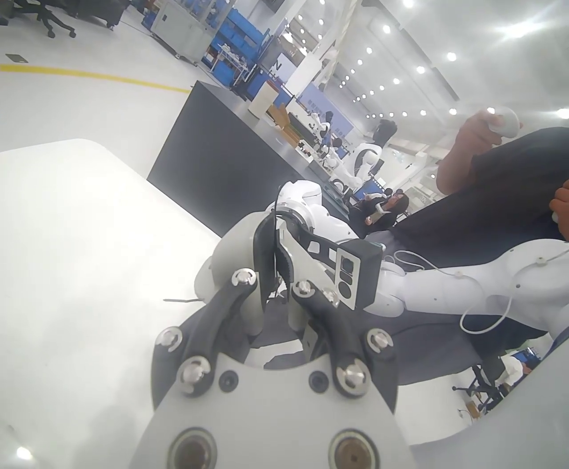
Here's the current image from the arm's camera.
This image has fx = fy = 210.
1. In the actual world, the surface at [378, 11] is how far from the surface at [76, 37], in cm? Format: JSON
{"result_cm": 672.3}
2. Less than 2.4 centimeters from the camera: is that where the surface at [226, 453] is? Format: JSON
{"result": false}
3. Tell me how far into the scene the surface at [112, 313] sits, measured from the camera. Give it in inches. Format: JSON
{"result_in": 13.4}
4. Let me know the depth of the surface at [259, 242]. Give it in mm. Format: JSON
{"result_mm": 112}
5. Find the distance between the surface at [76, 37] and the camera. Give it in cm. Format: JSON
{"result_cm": 210.5}
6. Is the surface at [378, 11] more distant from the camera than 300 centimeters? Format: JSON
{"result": true}
